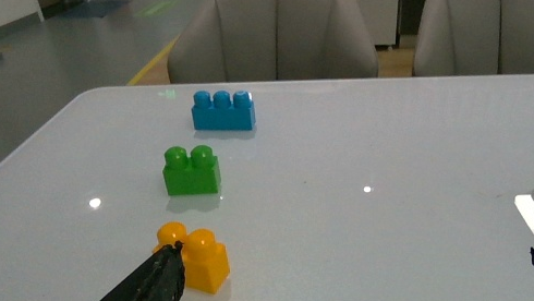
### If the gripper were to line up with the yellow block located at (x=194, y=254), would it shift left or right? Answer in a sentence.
Relative to the gripper, the yellow block located at (x=194, y=254) is on the left.

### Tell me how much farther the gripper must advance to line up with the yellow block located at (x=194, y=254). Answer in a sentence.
The approach-axis offset between the TCP and the yellow block located at (x=194, y=254) is 21.9 centimetres.

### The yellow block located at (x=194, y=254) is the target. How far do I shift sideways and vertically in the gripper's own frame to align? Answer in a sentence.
The in-plane displacement from the gripper axis to the yellow block located at (x=194, y=254) amounts to 11.3 centimetres to the left and 21.6 centimetres down.

